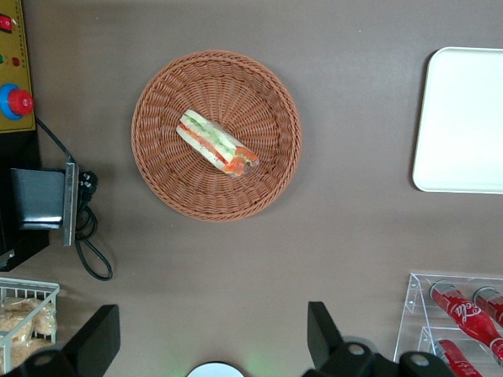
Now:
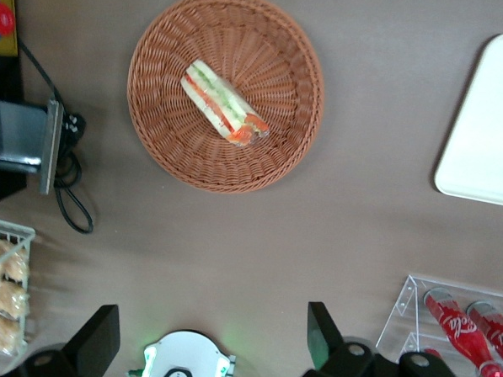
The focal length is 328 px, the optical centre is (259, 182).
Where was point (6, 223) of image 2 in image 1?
[32, 282]
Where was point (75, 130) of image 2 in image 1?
[89, 185]
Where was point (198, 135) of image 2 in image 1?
[197, 173]
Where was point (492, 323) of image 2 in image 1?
[497, 305]
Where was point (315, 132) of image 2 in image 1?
[298, 154]
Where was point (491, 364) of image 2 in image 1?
[499, 340]
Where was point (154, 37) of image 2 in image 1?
[150, 97]
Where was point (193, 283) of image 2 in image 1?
[211, 313]
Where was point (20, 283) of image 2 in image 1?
[49, 337]
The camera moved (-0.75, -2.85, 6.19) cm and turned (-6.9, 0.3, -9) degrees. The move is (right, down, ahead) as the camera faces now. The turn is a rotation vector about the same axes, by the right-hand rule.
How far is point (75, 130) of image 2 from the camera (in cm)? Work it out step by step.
In image 1: (89, 185)
Lens distortion: small
Without the rotation = (89, 185) rotated by (6.9, -0.3, 9) degrees = (90, 118)
Disparity in x = 90 - 75 = 15 px
Pixels from centre = 90 - 259 = -169 px
Depth = (focal length * move right - pixels from centre * move ahead) / disparity = (328 * (-0.75) - (-169) * 6.19) / 15 = (-246 - (-1046.11)) / 15 = 800.11 / 15 = 53.3 cm
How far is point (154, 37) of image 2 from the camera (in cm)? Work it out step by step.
In image 1: (150, 97)
Lens distortion: small
Without the rotation = (150, 97) rotated by (6.9, -0.3, 9) degrees = (162, 36)
Disparity in x = 162 - 154 = 8 px, too small to triangulate
Depth by eye ~ 46.5 cm
